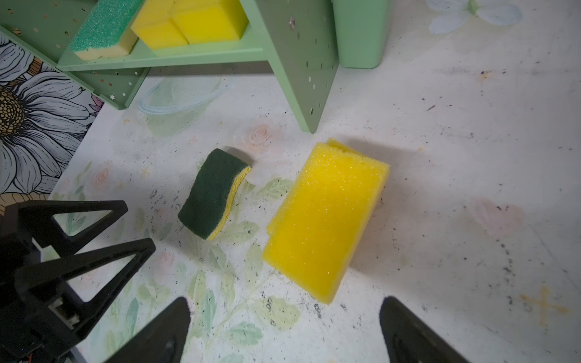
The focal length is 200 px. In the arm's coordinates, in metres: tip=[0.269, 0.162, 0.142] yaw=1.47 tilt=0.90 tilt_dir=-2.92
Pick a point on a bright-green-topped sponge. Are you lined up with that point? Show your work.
Bright-green-topped sponge: at (106, 37)
Going straight down, the gripper lands at: (317, 295)
Offset right in the picture ≈ -0.245 m
Offset up in the picture ≈ 0.292 m
Picture right, in the arm's axes = (cos(yaw), sin(yaw)) = (cos(1.47), sin(1.47)) = (0.101, 0.995)
Picture up, in the arm's axes = (-sin(yaw), cos(yaw)) = (-0.995, 0.101)
Move = offset right × picture right + offset up × picture up = -0.245 × (0.101, 0.995) + 0.292 × (-0.995, 0.101) = (-0.315, -0.214) m
Target = tip + move = (0.269, 0.162) + (-0.315, -0.214) = (-0.046, -0.052) m
Length of the move = √((-0.315)² + (-0.214)²) = 0.381 m
Lined up (within 0.02 m)? 0.381 ≥ 0.02, so no
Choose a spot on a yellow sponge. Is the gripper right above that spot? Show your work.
Yellow sponge: at (208, 20)
Going straight down, the gripper lands at: (317, 295)
Offset right in the picture ≈ -0.066 m
Offset up in the picture ≈ 0.213 m
Picture right, in the arm's axes = (cos(yaw), sin(yaw)) = (cos(1.47), sin(1.47)) = (0.101, 0.995)
Picture up, in the arm's axes = (-sin(yaw), cos(yaw)) = (-0.995, 0.101)
Move = offset right × picture right + offset up × picture up = -0.066 × (0.101, 0.995) + 0.213 × (-0.995, 0.101) = (-0.219, -0.044) m
Target = tip + move = (0.269, 0.162) + (-0.219, -0.044) = (0.050, 0.118) m
Length of the move = √((-0.219)² + (-0.044)²) = 0.223 m
Lined up (within 0.02 m)? 0.223 ≥ 0.02, so no
